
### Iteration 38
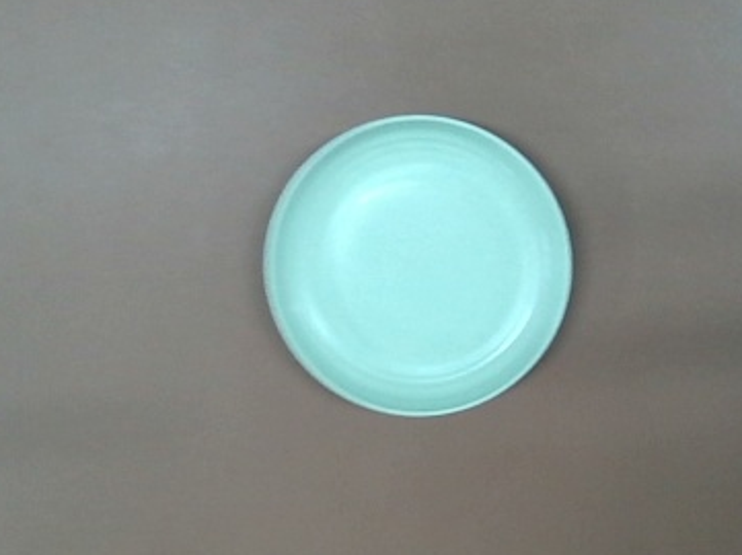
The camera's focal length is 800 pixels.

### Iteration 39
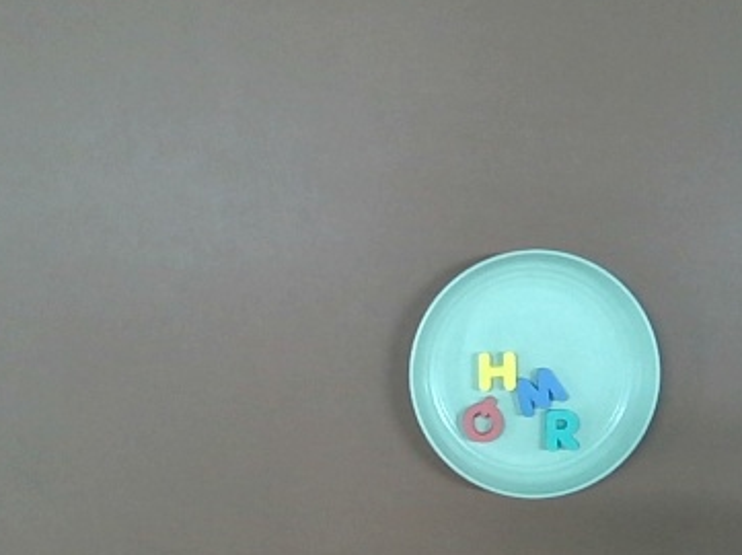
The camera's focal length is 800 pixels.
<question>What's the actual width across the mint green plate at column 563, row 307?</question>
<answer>20.0 cm</answer>
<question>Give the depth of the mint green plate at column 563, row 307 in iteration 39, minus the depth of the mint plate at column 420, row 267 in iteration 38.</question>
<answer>10.6 cm</answer>
